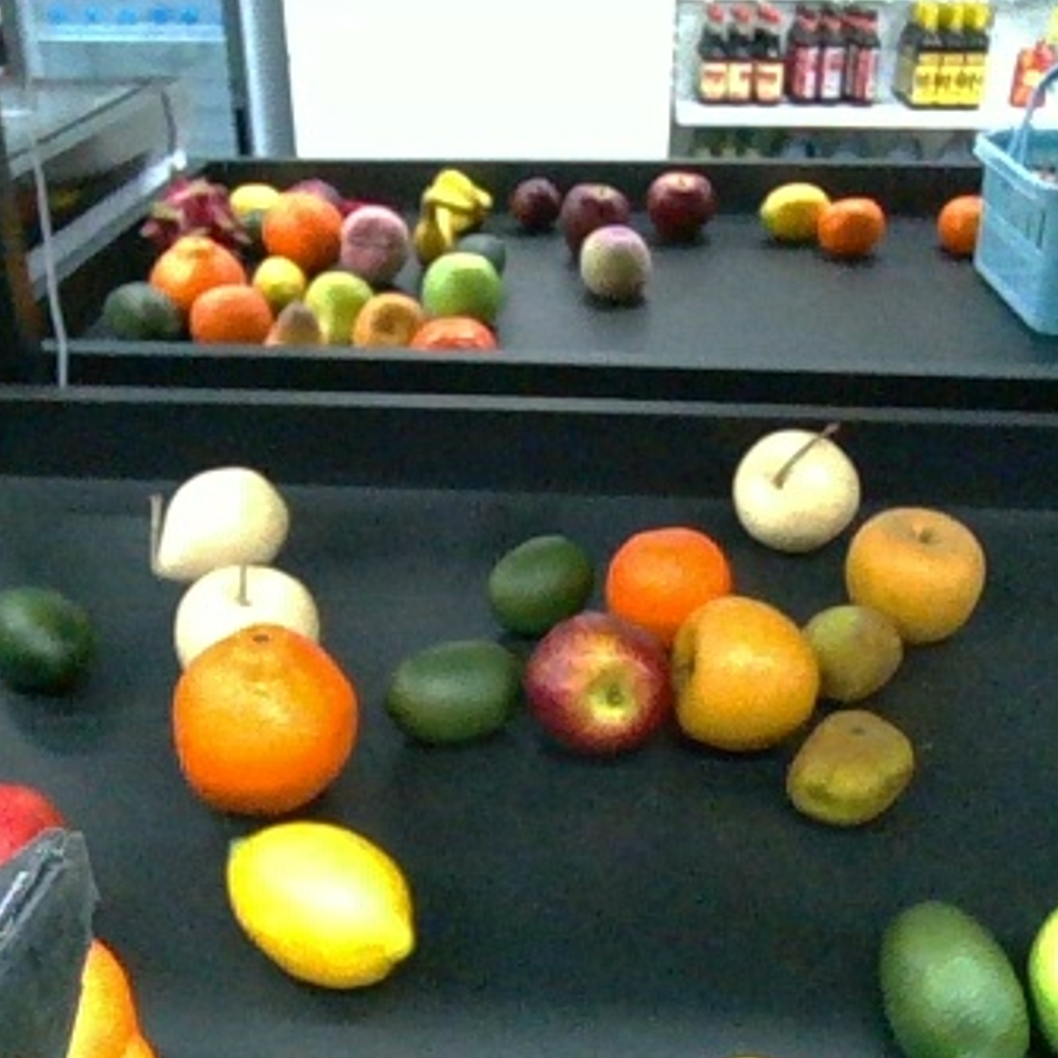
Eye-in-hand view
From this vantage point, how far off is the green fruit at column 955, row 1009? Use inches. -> Approx. 20.9in
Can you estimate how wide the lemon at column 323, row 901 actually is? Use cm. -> Approx. 8.5cm
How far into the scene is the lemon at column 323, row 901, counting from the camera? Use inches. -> Approx. 22.4in
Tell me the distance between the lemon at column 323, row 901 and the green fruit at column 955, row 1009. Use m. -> Approx. 0.278m
